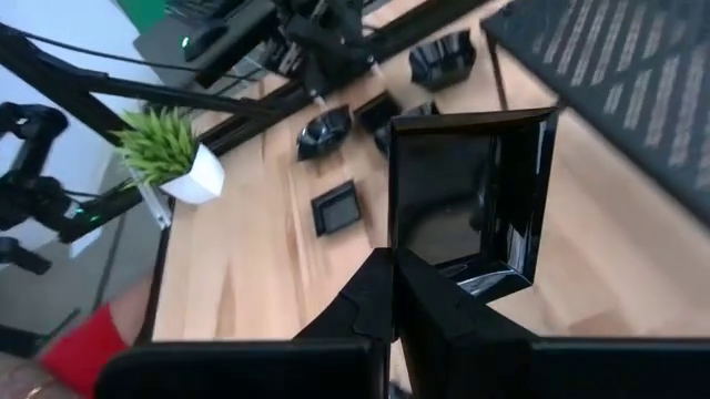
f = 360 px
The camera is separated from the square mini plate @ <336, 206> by 44.3 cm.
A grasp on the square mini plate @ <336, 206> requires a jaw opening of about 5.8 cm.
